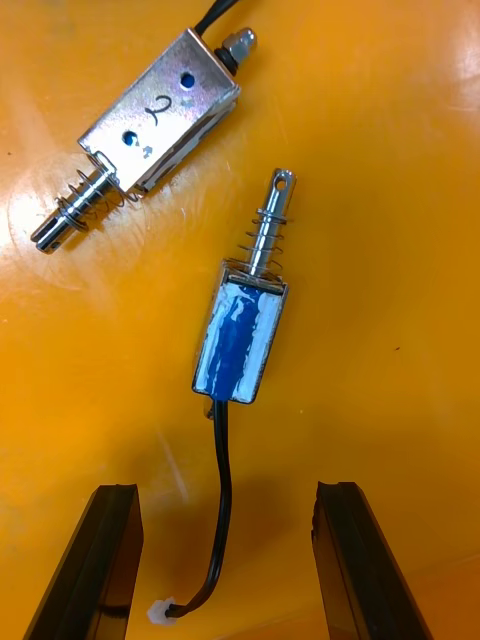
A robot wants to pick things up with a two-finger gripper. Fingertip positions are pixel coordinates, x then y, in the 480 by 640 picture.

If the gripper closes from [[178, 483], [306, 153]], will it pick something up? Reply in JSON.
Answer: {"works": true}

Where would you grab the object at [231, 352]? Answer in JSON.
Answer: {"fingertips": [[115, 380], [349, 342]]}

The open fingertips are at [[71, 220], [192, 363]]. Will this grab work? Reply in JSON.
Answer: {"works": false, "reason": "finger_hits_object"}

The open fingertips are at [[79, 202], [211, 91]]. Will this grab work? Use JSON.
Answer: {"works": false, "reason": "too_narrow"}

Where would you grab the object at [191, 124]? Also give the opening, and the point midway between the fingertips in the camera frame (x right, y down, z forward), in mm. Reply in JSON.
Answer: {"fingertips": [[80, 77], [202, 213]], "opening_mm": 38, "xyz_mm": [-19, -36, 86]}

